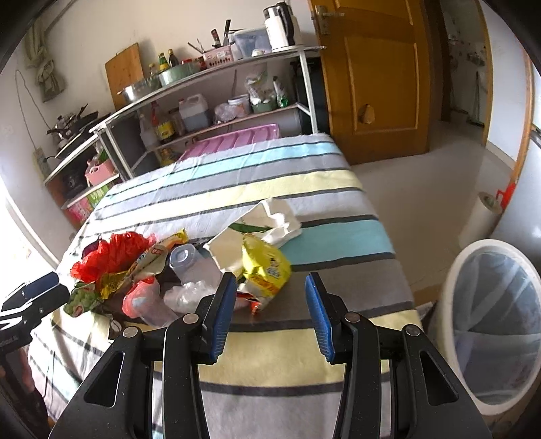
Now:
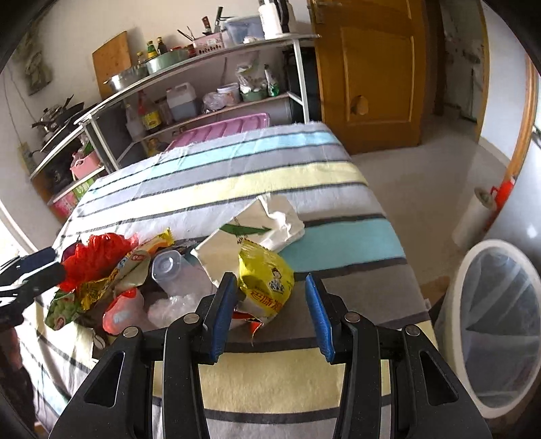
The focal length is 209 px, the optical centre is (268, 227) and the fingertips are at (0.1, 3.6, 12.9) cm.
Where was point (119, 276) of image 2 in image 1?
[139, 267]
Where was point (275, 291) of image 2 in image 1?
[271, 276]
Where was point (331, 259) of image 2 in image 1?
[324, 254]
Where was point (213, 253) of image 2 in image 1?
[222, 246]
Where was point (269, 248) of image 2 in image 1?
[269, 242]
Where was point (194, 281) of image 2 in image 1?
[206, 270]
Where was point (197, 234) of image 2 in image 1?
[209, 234]
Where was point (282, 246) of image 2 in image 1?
[280, 241]
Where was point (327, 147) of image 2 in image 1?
[327, 156]
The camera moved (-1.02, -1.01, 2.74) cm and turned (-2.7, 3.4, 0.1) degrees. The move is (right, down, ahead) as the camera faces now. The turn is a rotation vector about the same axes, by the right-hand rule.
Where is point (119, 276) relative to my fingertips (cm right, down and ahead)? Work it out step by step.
Same point in image 1: (139, 267)
Lens distortion: too large to triangulate
Estimated depth ≈ 14.4 cm
Right of the camera ≈ -13.0 cm
Down from the camera ≈ 4.3 cm
From the fingertips = (right, down, depth) − fingertips = (-13.0, 4.3, 14.4) − (0.1, 3.6, 12.9) = (-13.1, 0.7, 1.5) cm
If I closed now, would that point be between the fingertips? no
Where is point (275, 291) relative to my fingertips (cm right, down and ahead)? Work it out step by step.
Same point in image 1: (271, 276)
Lens distortion: small
With the camera's turn undone = (271, 276) rotated by (2.7, -3.4, -0.1) degrees = (259, 266)
Disparity in y = 266 − 291 = -25 px
Pixels from centre = 266 − 227 = 39 px
Depth = (focal length × move down − pixels from centre × move ahead) ÷ disparity = (209 × (-1.01) − 39 × 2.74) ÷ (-25) = (-211.09 − 106.86) ÷ (-25) = -317.95 ÷ (-25) = 12.7 cm
Right of the camera = (x − centre x) × depth ÷ focal length = (275 − 268) × 12.7 ÷ 209 = 0.4 cm
Down from the camera = (y − centre y) × depth ÷ focal length = (291 − 227) × 12.7 ÷ 209 = 3.9 cm
From the fingertips = (right, down, depth) − fingertips = (0.4, 3.9, 12.7) − (0.1, 3.6, 12.9) = (0.3, 0.3, -0.2) cm
If I closed now, would that point be between the fingertips? yes
